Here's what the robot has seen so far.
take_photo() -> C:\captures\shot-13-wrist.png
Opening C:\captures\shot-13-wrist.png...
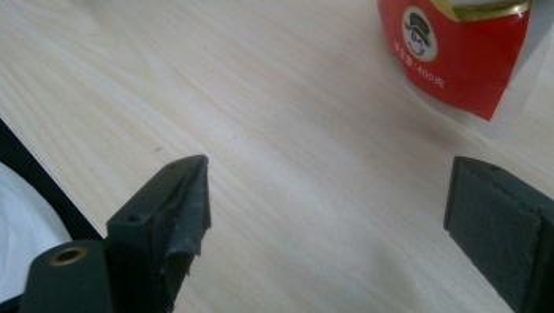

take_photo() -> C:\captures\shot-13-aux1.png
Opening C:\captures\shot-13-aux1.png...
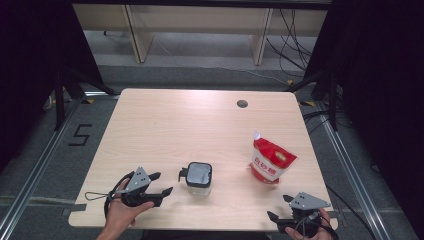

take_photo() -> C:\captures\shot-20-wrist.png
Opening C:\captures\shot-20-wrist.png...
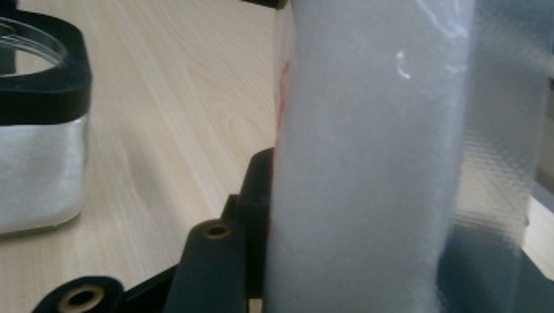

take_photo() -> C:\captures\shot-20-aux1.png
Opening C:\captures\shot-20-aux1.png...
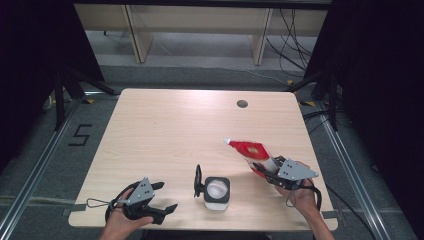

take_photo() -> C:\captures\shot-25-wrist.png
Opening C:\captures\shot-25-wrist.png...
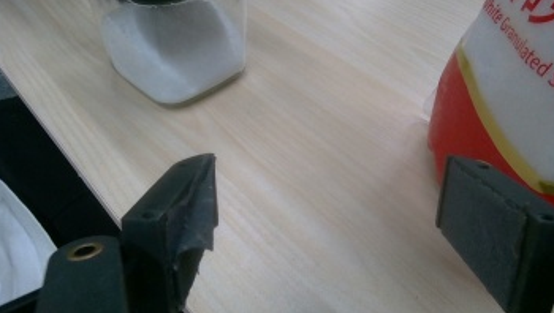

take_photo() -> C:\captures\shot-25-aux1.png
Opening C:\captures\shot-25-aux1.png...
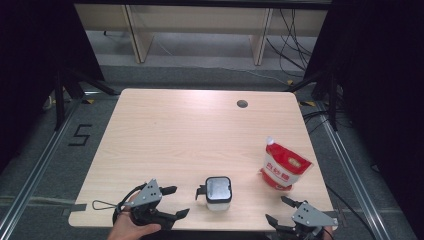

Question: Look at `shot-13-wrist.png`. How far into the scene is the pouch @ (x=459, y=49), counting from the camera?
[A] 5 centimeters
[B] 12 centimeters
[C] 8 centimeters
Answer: B

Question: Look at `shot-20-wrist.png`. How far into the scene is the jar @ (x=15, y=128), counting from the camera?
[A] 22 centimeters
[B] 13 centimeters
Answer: B

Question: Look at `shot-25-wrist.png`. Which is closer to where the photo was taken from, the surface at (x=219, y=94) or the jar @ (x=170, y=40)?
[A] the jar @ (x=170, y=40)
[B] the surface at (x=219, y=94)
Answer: A

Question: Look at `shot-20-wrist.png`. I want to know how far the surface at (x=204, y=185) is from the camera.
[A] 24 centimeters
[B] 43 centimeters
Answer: A

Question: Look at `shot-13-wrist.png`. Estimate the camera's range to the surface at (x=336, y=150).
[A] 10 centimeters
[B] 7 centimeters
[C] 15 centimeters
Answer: C

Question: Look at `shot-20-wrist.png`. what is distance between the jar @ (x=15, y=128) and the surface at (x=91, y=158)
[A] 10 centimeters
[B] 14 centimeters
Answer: A

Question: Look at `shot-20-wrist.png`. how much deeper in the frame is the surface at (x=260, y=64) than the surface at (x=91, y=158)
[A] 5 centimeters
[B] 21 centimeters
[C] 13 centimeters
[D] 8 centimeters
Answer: B

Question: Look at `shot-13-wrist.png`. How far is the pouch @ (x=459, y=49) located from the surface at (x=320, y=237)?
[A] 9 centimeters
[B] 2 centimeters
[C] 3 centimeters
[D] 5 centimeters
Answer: A

